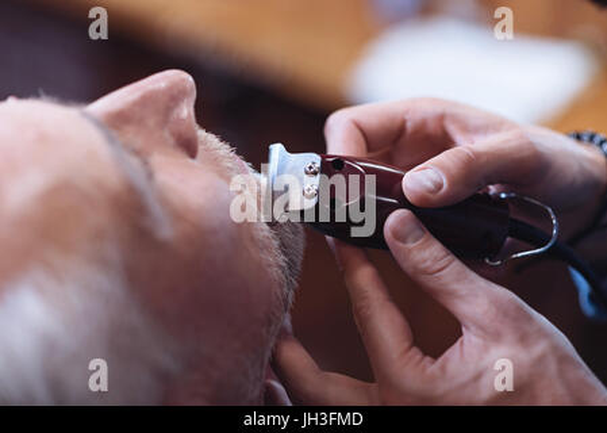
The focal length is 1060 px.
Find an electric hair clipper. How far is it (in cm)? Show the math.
Pixel: (381, 190)
Endpoints: (268, 176), (506, 236)
Apparent size = sqrt((506 - 268)**2 + (236 - 176)**2) = 245 px
Real size ~ 12.5 cm
Distance from the camera = focal length * real size / apparent size = 1060 * 12.5 / 245 = 54.1 cm
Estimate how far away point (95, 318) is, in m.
0.44
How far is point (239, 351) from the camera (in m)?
0.48
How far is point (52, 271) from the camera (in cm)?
43.2
